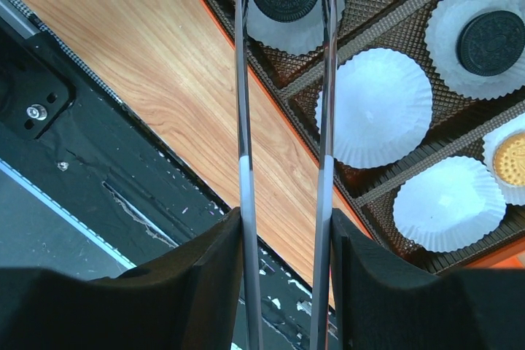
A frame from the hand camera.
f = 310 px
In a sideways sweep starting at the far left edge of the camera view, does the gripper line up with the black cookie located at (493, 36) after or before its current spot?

After

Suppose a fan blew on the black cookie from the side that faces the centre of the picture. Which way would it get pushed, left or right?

Right

